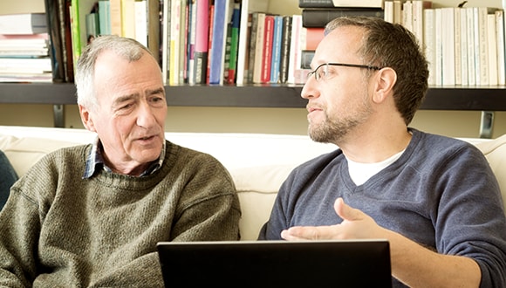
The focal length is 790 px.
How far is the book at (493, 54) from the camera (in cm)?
247.1
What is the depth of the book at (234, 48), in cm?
266.8
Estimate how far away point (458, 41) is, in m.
2.496
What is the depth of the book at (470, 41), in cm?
248.6
